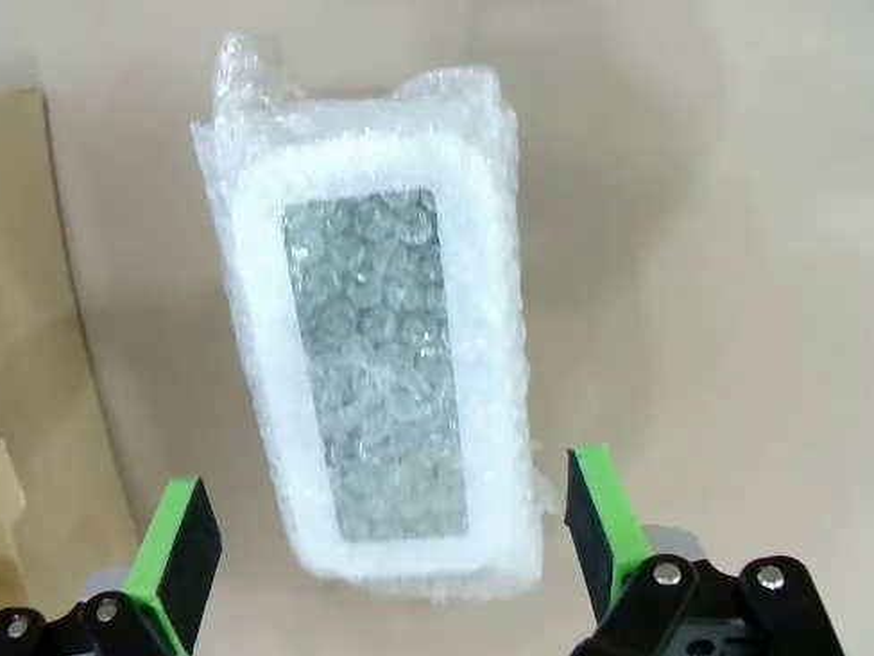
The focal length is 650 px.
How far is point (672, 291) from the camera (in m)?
0.219
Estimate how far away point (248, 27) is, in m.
0.204
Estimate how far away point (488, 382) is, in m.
0.175
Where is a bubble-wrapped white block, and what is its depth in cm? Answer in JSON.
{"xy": [366, 212], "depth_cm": 16.3}
